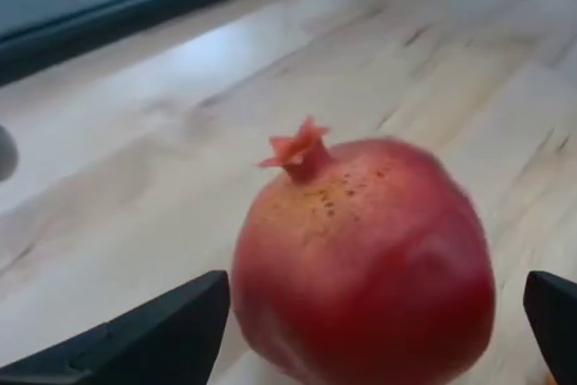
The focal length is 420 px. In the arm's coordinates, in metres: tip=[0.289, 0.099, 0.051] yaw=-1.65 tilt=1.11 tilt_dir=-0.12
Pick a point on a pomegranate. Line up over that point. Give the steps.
Pomegranate: at (363, 285)
Spot straight below the gripper: (385, 289)
Error right in the picture: about -0.007 m
Error up in the picture: about -0.009 m
Picture right, in the arm's axes = (cos(yaw), sin(yaw)) = (cos(-1.65), sin(-1.65)) = (-0.079, -0.997)
Picture up, in the arm's axes = (-sin(yaw), cos(yaw)) = (0.997, -0.079)
Move = error right * picture right + error up * picture up = -0.007 * (-0.079, -0.997) + (-0.009) * (0.997, -0.079) = (-0.008, 0.008) m
New position = tip + move = (0.289, 0.099) + (-0.008, 0.008) = (0.281, 0.107) m
Length of the move = sqrt((-0.008)^2 + 0.008^2) = 0.011 m
Lined up to begin with (within 0.02 m)? 0.011 < 0.02, so yes
